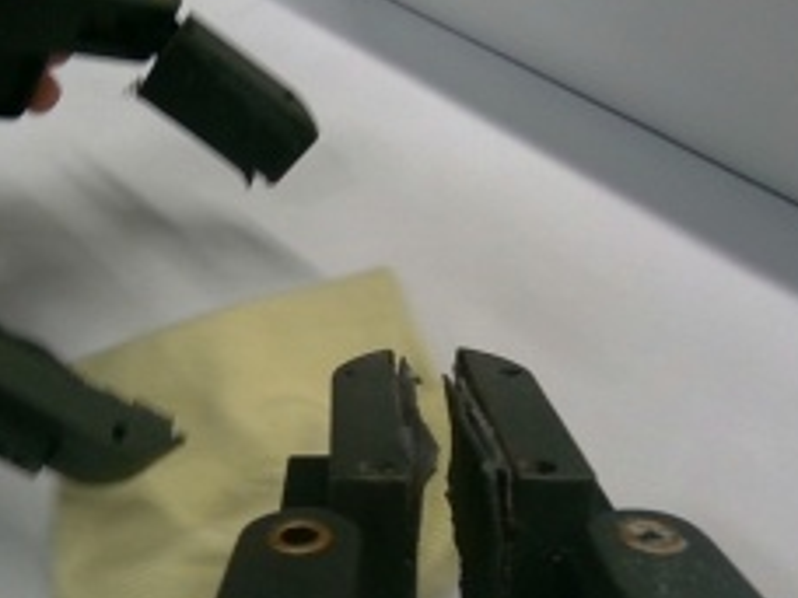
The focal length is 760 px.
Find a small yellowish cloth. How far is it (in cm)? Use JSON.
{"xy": [232, 368], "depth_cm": 18.0}
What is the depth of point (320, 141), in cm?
24.3
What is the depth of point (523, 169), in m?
0.224
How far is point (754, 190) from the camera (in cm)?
20.8
